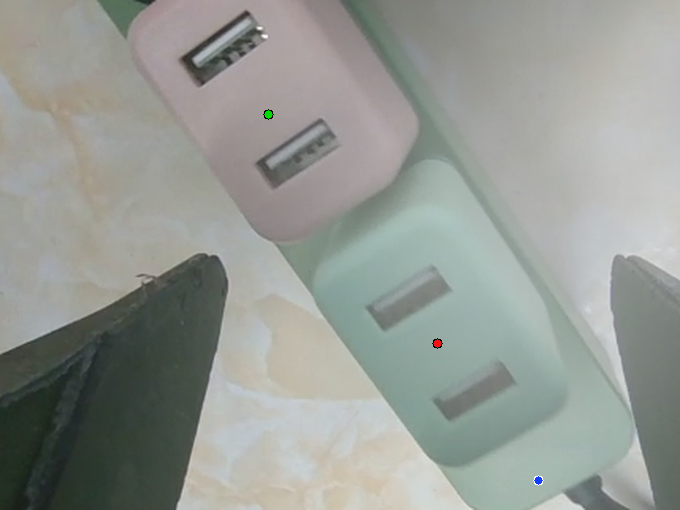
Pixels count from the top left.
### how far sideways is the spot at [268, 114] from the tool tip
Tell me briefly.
My estimate is 0.020 m to the left.

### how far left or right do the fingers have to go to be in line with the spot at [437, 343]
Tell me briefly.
Best guess: 0.004 m to the right.

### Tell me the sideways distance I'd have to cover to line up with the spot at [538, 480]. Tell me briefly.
0.030 m to the right, more or less.

